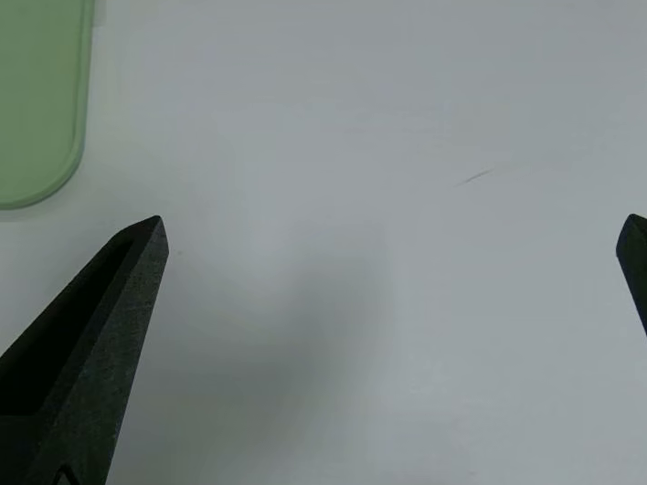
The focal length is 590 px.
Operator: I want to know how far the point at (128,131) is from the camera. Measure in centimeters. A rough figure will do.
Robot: 30
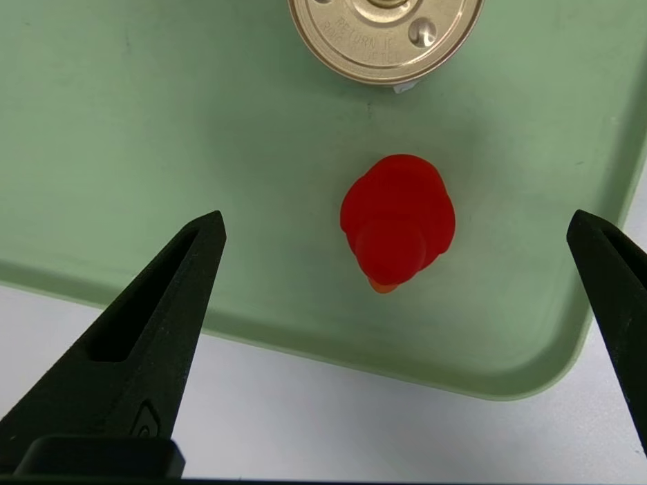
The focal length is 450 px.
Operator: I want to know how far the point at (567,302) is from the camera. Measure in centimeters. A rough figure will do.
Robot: 19
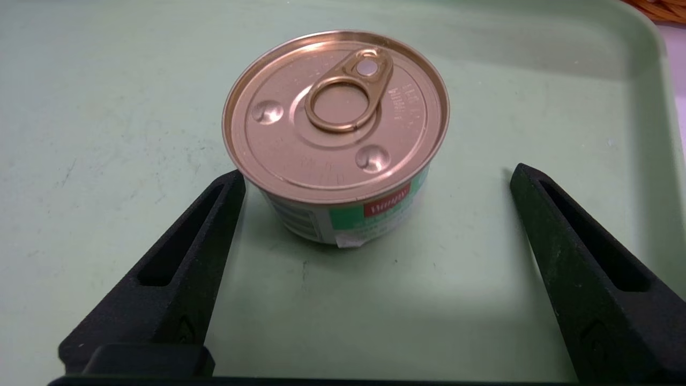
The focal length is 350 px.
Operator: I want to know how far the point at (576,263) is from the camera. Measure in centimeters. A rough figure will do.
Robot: 8
